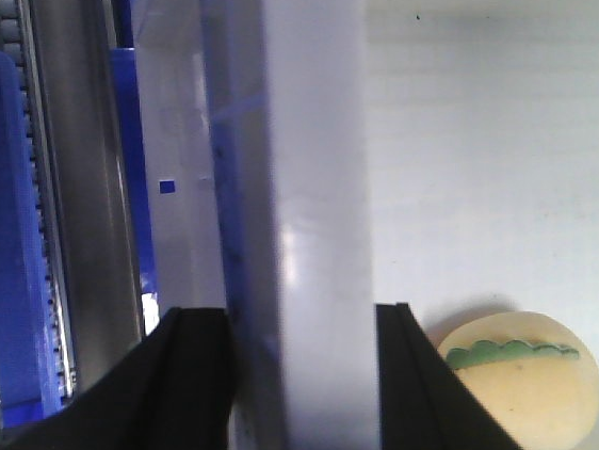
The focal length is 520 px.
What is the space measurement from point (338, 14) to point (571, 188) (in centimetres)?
34.5

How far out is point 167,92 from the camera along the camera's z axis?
0.208 meters

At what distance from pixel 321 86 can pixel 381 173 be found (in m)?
0.244

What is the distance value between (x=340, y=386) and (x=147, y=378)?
3.1 centimetres

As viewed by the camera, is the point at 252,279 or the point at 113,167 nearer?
the point at 252,279

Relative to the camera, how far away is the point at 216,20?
0.289ft

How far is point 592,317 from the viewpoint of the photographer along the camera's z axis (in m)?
0.368

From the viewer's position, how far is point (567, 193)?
0.363 m

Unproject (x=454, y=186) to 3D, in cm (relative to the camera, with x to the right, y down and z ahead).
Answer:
(9.9, -2.5, 33.8)

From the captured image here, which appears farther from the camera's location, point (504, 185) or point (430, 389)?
point (504, 185)

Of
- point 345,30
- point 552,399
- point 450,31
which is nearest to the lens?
point 345,30

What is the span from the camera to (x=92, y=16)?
28.6cm

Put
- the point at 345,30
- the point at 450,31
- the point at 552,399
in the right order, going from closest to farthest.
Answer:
the point at 345,30, the point at 552,399, the point at 450,31

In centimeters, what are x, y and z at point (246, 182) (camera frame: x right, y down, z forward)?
(-0.8, -0.6, 7.9)

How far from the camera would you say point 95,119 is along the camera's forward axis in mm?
286

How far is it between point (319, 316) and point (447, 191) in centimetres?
28.3

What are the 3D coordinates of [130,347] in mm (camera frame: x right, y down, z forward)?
(-93, 67, 292)

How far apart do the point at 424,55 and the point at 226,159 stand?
0.261 m

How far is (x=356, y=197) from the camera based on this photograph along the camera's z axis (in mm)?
70

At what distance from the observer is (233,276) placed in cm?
9.1

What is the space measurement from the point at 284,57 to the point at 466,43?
29.1cm

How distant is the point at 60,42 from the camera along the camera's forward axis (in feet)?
0.928

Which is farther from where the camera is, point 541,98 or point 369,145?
point 541,98
